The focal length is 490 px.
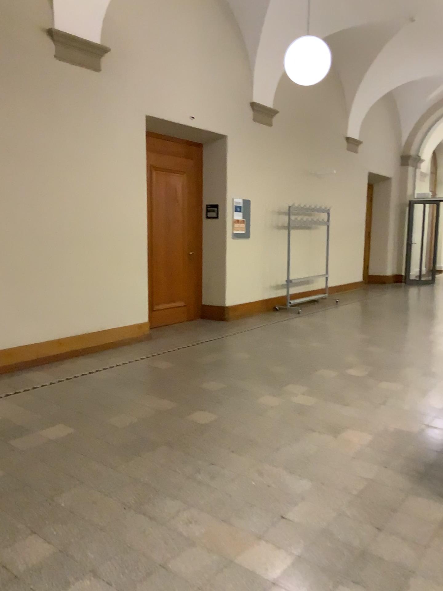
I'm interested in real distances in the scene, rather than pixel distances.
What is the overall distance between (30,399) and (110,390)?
0.62 m

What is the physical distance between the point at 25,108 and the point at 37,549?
13.0 feet

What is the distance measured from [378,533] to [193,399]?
192cm

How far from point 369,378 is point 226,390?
4.28ft

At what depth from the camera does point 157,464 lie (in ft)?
9.15

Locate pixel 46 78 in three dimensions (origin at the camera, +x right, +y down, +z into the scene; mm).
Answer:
(-1696, -2046, 4762)

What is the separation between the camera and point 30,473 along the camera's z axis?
2.67 meters

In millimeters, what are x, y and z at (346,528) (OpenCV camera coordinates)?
(564, 1077, 2201)

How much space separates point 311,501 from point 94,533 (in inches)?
40.9

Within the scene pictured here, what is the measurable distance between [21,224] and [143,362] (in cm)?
178

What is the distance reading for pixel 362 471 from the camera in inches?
107

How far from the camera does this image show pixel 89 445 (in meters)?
3.01

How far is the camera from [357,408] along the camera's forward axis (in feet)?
12.0

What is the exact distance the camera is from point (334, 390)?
4059mm

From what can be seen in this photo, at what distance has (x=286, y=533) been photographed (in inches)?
85.5

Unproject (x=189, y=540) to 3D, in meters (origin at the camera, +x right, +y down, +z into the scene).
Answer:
(-0.14, 1.08, 2.11)

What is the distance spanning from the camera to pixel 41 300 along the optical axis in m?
4.89

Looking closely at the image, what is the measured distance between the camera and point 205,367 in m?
4.73
